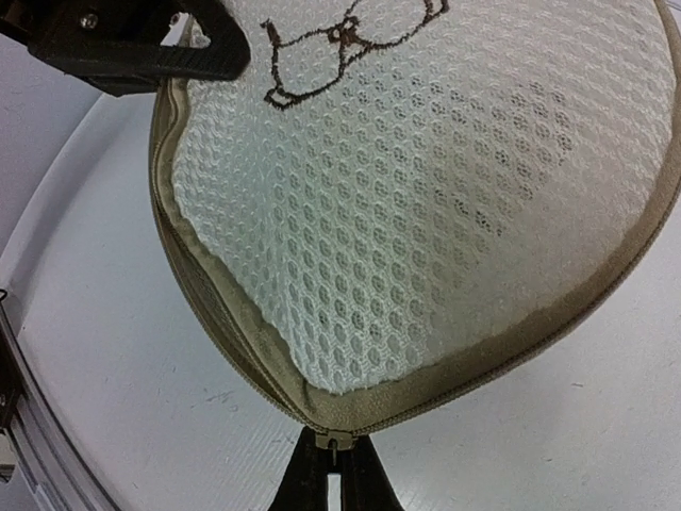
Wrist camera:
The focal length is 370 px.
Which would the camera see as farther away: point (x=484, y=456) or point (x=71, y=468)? point (x=71, y=468)
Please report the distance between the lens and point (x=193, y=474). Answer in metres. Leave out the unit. 0.207
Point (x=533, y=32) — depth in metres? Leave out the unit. 0.077
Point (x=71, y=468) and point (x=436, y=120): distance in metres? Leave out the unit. 0.367
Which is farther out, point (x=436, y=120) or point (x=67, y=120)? point (x=67, y=120)
